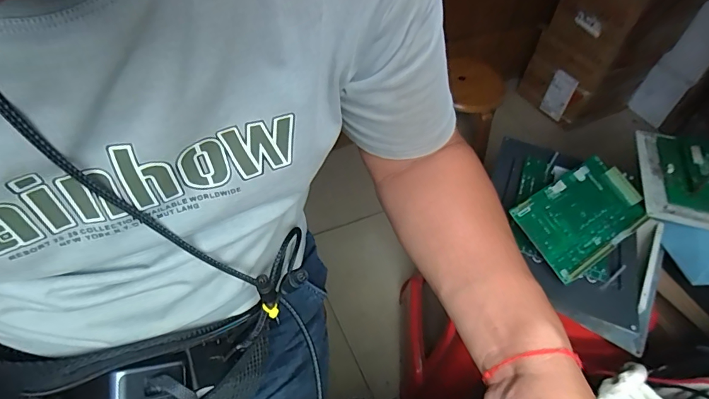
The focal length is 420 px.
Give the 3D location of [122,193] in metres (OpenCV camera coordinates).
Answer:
(-0.132, -0.003, 0.240)

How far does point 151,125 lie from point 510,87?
1595 millimetres

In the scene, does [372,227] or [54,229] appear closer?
[54,229]

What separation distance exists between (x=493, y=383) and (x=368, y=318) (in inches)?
32.66

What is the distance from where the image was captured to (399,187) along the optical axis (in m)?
0.366

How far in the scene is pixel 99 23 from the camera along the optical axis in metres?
0.174

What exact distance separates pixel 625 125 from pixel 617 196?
115.6 cm

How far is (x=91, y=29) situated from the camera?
0.173 meters

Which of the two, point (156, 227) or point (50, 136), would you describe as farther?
point (156, 227)

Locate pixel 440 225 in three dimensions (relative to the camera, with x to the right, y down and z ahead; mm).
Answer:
(67, 20, 329)

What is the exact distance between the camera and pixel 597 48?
1318mm

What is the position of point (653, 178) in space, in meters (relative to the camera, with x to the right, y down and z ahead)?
(0.475, -0.033, 0.671)

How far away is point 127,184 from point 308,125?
108 mm

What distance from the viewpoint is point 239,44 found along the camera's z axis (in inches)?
8.39

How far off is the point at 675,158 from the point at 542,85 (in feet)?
3.044

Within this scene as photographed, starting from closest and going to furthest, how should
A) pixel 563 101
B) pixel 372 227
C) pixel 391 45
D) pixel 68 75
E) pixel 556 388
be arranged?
pixel 68 75, pixel 556 388, pixel 391 45, pixel 372 227, pixel 563 101

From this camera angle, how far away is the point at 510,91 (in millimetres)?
1612

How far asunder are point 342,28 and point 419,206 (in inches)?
6.47

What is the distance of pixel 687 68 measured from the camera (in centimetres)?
140.4

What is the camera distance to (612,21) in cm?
124.5

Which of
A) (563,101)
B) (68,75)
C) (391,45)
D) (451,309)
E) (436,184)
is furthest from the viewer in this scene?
(563,101)

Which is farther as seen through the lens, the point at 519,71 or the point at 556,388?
the point at 519,71

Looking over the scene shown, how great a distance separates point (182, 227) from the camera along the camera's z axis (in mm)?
275
